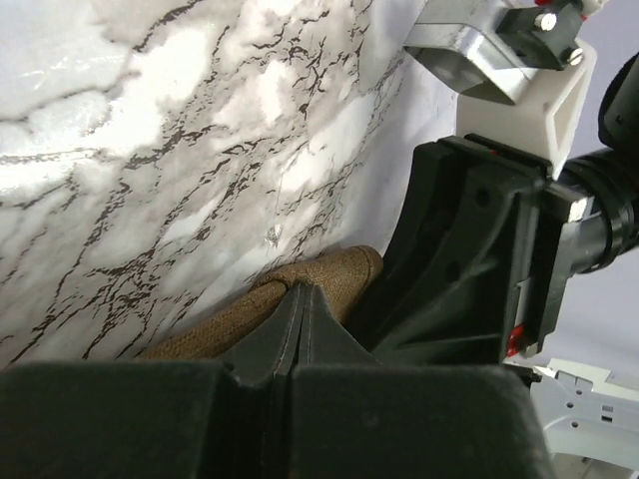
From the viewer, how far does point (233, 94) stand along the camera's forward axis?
98 millimetres

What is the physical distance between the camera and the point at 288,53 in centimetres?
11.2

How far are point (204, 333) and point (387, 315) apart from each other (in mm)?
93

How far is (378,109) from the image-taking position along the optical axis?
183 millimetres

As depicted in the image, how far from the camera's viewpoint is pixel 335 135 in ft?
0.502

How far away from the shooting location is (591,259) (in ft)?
0.585

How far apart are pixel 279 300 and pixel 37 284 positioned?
74 mm

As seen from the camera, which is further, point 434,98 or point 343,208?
point 434,98

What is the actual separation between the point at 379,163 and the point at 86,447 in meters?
0.192

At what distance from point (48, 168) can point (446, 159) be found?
0.483 feet

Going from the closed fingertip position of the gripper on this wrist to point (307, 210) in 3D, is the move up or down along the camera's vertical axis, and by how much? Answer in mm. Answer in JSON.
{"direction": "up", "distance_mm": 32}

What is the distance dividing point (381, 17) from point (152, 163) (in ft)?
0.402

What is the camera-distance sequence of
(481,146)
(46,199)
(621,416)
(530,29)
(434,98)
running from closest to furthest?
(46,199) → (530,29) → (481,146) → (434,98) → (621,416)

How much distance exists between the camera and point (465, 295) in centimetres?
17.6

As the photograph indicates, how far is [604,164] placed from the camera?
0.186 meters

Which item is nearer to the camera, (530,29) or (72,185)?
(72,185)

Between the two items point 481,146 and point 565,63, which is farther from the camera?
point 481,146

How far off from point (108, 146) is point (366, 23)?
4.55 inches

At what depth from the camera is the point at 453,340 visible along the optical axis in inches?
7.15

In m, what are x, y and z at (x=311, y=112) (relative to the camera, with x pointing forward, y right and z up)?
(0.133, -0.004, 0.045)

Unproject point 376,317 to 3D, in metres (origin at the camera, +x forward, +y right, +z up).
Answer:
(0.181, 0.025, -0.034)

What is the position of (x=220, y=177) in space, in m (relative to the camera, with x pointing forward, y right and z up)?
(0.103, -0.027, 0.018)

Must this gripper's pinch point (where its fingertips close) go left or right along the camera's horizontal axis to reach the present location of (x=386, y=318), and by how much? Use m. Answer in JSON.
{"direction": "right", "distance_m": 0.036}

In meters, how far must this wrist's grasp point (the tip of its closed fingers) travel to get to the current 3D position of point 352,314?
0.048

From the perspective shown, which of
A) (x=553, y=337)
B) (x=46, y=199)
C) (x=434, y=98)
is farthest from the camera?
(x=553, y=337)

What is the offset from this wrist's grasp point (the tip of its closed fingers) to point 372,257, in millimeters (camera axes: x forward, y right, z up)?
(38, 31, 12)

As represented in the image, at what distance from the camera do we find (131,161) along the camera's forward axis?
7.9 cm
